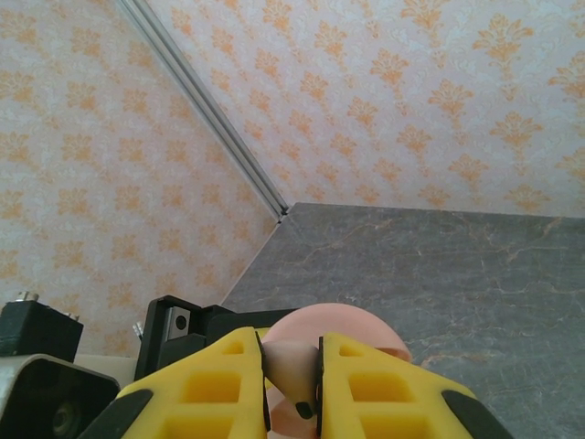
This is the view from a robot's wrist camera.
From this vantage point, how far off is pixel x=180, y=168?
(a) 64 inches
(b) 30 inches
b
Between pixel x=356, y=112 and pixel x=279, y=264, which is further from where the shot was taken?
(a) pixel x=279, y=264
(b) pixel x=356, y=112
a
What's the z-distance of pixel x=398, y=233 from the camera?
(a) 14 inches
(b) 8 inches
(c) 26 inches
c
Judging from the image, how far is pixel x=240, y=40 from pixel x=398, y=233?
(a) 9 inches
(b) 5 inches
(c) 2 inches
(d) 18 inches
d
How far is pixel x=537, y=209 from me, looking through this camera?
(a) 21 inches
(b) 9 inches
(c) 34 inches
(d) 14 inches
a
